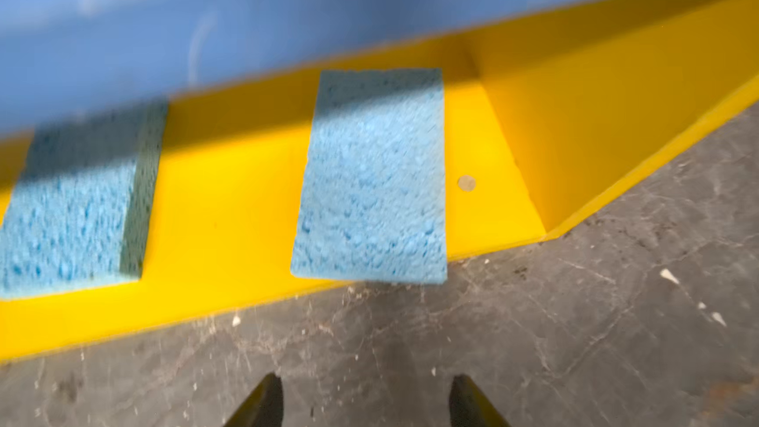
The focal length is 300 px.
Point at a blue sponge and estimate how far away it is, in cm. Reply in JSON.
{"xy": [370, 233], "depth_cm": 14.6}
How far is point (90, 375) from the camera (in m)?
0.155
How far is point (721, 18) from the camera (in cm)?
6.7
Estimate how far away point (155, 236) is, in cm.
16.9
